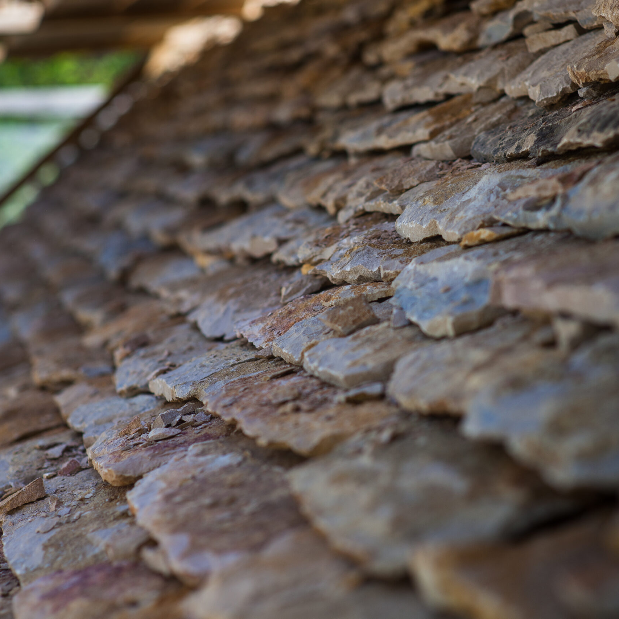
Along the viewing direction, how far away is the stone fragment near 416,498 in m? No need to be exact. 0.71 meters
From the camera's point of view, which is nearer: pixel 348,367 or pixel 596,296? pixel 596,296
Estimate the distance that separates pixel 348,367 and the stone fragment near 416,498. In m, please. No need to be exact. 0.22 meters
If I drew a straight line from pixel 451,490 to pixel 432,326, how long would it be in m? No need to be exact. 0.20 meters
